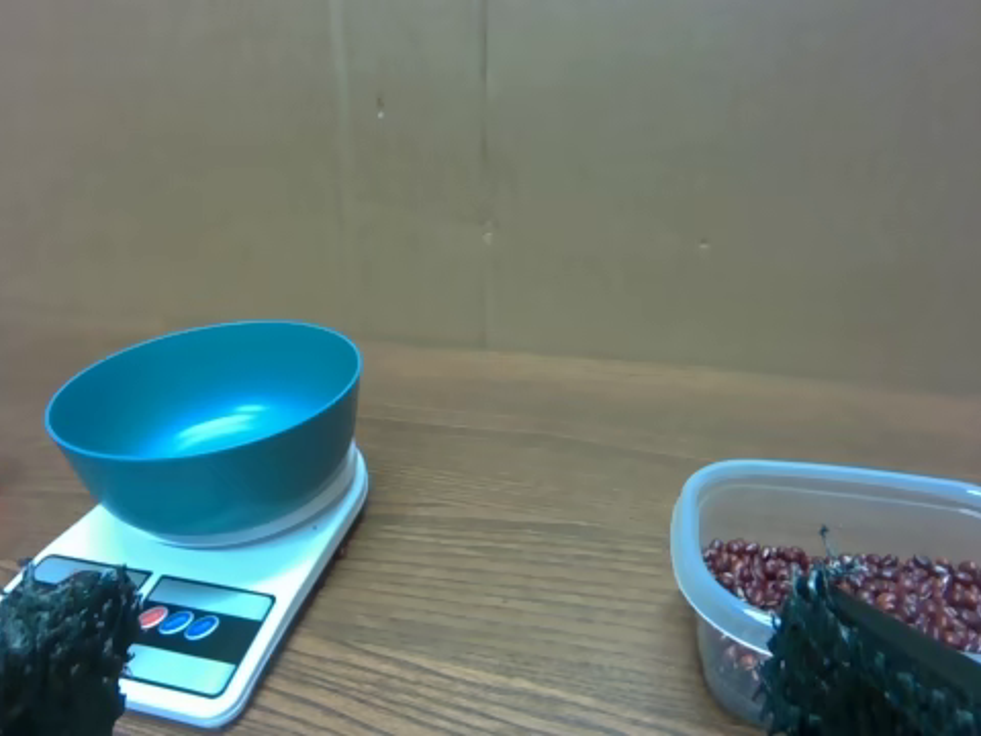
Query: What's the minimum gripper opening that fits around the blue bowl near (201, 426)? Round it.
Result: 0.14m
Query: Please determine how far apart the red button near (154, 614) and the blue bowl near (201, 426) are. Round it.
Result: 0.14m
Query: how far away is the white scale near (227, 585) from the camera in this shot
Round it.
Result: 0.33m
